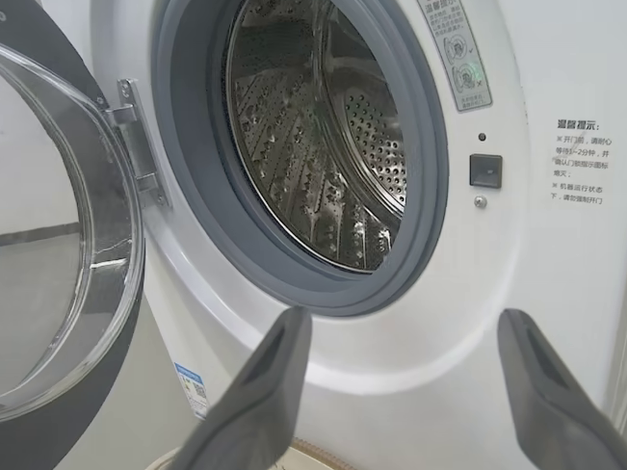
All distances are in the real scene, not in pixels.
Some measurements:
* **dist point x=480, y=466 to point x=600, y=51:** 33.5 cm
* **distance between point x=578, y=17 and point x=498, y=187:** 10.8 cm
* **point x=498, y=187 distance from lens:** 28.9 cm
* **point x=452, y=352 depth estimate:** 36.4 cm
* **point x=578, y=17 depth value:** 21.1 cm
